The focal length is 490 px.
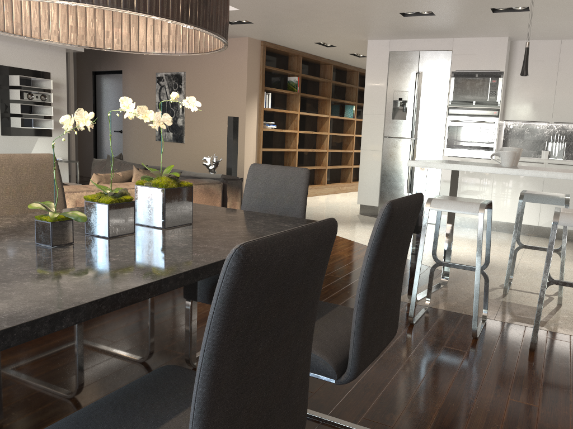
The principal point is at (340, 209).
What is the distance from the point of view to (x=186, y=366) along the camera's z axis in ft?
6.72

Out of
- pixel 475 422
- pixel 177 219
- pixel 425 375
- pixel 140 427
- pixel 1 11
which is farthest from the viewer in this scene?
pixel 425 375

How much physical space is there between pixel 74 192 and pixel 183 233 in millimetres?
2031

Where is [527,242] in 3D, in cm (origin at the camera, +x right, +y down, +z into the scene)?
(227, 40, 597)

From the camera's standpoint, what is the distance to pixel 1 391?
1356 millimetres

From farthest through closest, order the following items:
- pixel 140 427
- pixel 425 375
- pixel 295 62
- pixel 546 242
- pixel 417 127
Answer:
pixel 295 62 → pixel 417 127 → pixel 546 242 → pixel 425 375 → pixel 140 427

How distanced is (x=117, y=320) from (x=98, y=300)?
707 millimetres

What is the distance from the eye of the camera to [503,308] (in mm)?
3489

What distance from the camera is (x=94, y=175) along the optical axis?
3713mm

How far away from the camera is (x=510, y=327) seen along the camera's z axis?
123 inches

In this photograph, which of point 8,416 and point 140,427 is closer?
point 140,427

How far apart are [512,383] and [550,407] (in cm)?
23

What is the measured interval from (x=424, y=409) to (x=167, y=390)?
4.13 ft

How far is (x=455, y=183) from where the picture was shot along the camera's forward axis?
3891 millimetres

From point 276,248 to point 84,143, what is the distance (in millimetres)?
10574

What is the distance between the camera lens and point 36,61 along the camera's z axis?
6.78 metres

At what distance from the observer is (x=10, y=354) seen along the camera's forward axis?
1366 millimetres

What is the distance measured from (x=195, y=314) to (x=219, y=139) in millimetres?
6077

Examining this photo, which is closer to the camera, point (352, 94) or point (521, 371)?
point (521, 371)

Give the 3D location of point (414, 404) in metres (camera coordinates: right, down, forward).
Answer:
(0.32, 0.85, 2.15)

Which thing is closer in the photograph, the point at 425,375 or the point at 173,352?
the point at 173,352

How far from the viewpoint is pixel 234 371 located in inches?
32.9

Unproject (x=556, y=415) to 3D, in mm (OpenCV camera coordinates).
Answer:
(930, 891, 2124)
